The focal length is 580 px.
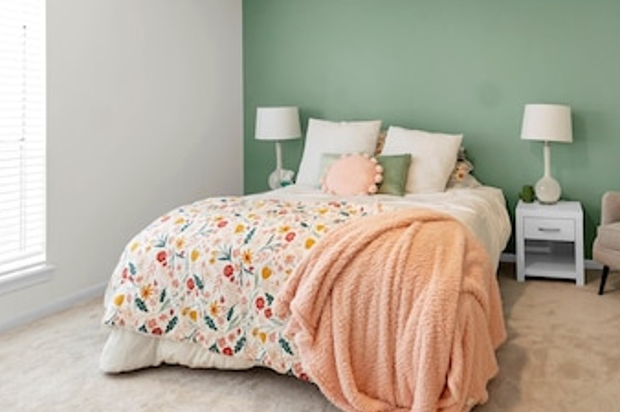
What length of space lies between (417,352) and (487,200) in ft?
6.57

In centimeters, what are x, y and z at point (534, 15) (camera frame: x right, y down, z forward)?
(175, -149, 435)

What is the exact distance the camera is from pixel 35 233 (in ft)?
12.1

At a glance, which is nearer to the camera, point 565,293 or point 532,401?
point 532,401

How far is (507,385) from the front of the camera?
2.44m

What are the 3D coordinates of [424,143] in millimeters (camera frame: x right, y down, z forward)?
(861, -464, 4262)

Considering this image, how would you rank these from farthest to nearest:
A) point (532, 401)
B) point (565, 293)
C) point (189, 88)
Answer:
1. point (189, 88)
2. point (565, 293)
3. point (532, 401)

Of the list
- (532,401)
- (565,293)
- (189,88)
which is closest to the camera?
(532,401)

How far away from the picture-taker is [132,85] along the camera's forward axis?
425cm

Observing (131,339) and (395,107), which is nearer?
(131,339)

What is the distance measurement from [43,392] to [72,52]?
6.85 feet

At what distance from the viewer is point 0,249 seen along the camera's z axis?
353 centimetres

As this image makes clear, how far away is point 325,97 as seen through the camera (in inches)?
203

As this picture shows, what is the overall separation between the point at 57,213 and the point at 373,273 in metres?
2.33

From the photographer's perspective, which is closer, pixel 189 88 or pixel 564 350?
pixel 564 350

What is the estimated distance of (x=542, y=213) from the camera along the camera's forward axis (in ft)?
13.0

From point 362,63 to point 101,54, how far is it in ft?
6.75

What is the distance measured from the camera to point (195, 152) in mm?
4937

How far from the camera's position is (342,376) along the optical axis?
87.0 inches

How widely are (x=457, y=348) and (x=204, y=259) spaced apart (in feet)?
3.80

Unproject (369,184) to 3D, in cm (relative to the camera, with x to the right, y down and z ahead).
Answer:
(41, -15, 391)

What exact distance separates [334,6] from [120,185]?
7.63 feet

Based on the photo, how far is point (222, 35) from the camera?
5.18 meters
